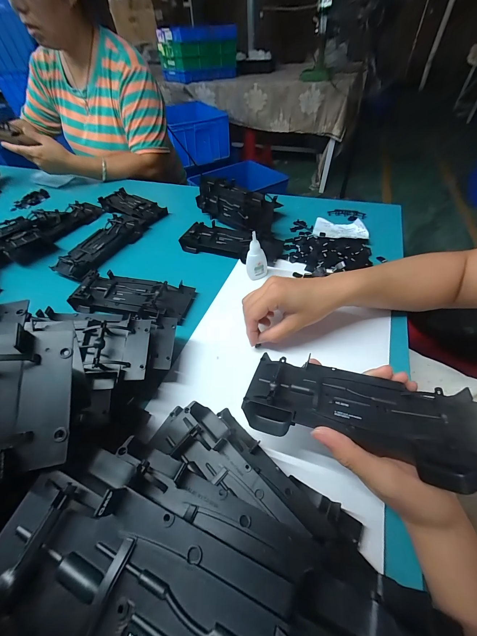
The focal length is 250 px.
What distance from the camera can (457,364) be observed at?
569 mm

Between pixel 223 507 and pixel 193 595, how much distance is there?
4.3 cm

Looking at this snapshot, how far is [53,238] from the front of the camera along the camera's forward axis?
555 millimetres

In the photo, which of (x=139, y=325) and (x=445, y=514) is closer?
(x=445, y=514)

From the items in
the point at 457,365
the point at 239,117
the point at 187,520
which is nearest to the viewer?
the point at 187,520

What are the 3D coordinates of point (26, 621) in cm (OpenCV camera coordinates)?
(-8.4, 12.1, 10.1)

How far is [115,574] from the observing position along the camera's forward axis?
0.105m

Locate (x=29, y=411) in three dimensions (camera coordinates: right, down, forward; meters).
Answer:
(-0.110, 0.049, 0.133)

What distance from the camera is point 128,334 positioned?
0.933ft

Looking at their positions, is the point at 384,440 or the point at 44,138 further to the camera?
the point at 44,138

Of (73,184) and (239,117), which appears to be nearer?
(73,184)

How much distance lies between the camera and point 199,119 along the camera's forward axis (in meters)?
1.973

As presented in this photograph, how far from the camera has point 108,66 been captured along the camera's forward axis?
0.683m

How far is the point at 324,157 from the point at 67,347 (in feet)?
8.721

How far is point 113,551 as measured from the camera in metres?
0.109

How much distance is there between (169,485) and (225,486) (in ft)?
0.178

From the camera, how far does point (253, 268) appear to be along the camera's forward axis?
412mm

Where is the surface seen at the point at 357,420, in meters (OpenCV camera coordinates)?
(0.094, 0.081, 0.200)

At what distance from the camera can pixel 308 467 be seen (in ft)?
0.805

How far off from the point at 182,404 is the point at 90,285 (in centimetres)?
27.1

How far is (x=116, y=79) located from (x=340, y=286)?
863 mm

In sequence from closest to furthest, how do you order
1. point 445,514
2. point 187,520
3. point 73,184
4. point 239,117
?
point 187,520 < point 445,514 < point 73,184 < point 239,117

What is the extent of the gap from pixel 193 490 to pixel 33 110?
47.08 inches
